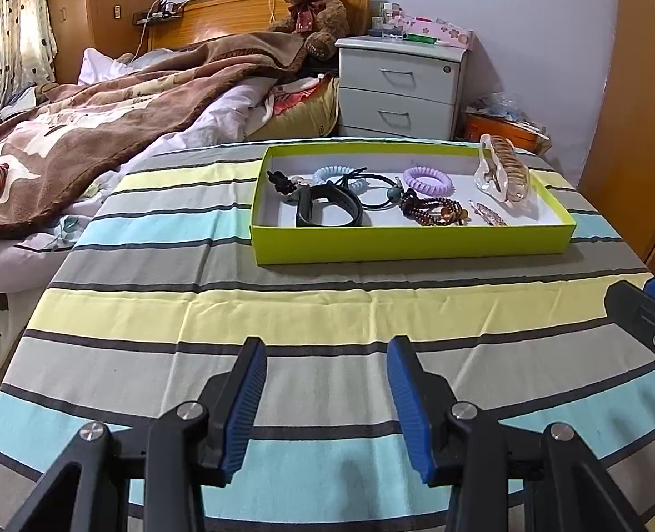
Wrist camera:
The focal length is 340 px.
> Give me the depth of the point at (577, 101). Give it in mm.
1024
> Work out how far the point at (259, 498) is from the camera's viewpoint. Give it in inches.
5.2
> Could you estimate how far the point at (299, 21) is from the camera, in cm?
103.5
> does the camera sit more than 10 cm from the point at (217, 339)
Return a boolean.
true
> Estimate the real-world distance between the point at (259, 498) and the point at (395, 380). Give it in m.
0.094
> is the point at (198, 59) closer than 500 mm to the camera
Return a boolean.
false
